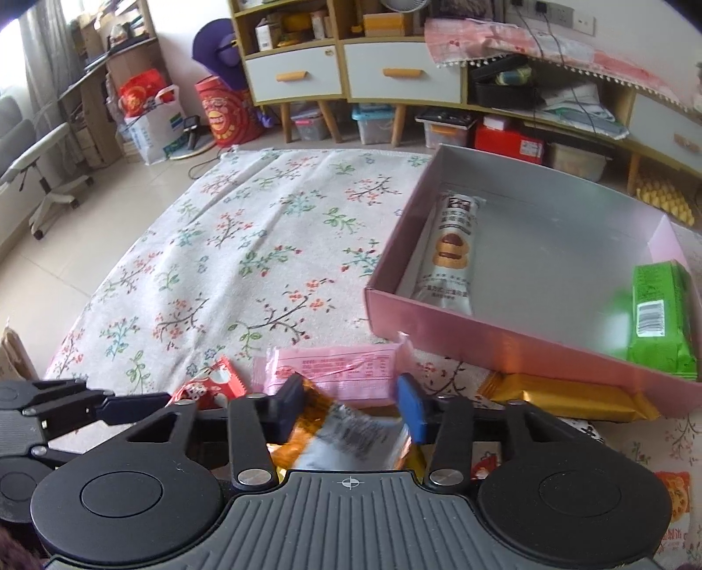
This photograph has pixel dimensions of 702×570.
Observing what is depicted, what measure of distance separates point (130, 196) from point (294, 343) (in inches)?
59.92

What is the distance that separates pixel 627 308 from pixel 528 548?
26.0 centimetres

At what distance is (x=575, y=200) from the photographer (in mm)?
253

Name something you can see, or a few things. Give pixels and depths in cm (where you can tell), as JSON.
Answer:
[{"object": "pink packet", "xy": [334, 371], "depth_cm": 16.8}, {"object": "white biscuit tube", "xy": [452, 246], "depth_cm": 21.4}, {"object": "gold bar", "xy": [566, 399], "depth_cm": 13.6}, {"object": "pink box", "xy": [483, 333], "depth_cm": 16.2}, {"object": "green packet", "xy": [663, 320]}]

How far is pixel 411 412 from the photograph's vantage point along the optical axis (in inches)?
3.88

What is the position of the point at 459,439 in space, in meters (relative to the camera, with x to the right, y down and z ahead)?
(0.025, 0.032, 0.070)

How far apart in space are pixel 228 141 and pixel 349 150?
1.174 metres

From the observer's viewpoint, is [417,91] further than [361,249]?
Yes

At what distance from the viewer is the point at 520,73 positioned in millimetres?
656

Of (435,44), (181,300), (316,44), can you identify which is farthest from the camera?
(316,44)

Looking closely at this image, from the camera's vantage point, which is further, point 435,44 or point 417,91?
point 417,91

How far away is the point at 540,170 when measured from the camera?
0.253 meters

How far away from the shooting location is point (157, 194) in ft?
3.847

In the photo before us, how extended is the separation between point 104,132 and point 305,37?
5.294 ft

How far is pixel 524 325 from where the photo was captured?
0.668 feet

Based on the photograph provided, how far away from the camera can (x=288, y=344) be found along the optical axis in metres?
0.218

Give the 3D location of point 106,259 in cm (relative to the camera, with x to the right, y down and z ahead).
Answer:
(-89.2, -15.7, 94.1)

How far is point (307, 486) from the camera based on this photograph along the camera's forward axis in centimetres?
5.4
